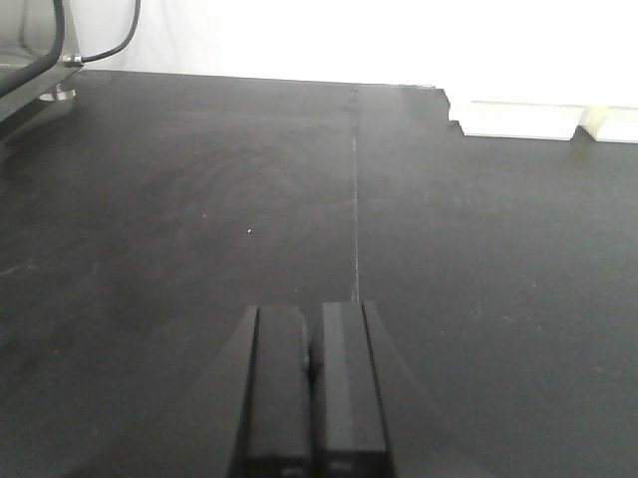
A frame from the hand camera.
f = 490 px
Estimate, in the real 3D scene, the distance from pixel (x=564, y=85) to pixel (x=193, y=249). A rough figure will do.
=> 0.45 m
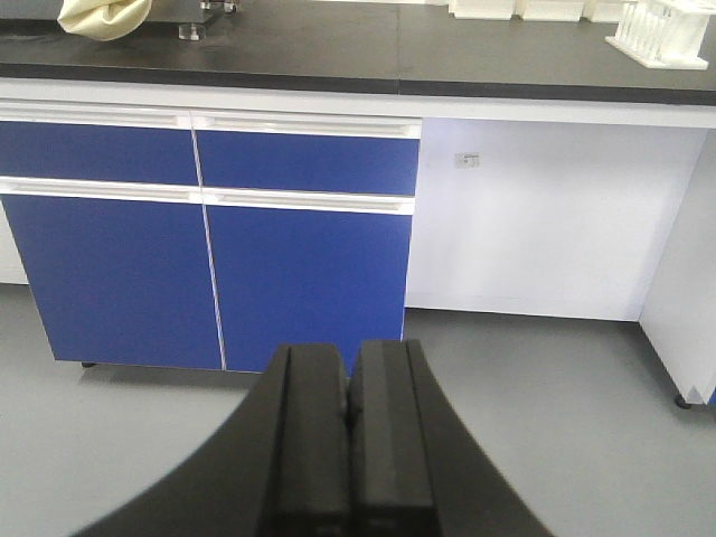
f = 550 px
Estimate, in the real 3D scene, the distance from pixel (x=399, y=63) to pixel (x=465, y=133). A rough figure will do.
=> 0.36 m
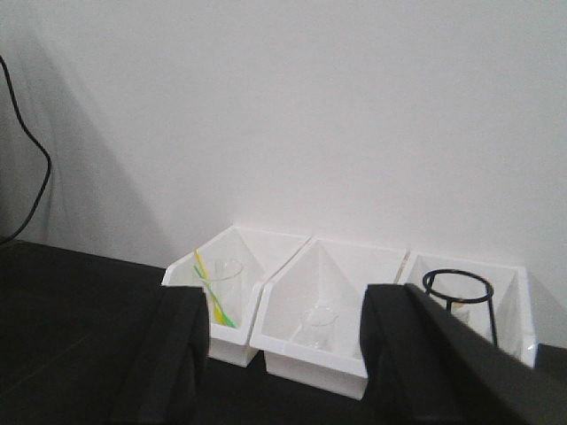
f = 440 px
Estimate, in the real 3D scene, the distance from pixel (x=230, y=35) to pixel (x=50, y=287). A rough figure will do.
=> 0.57 m
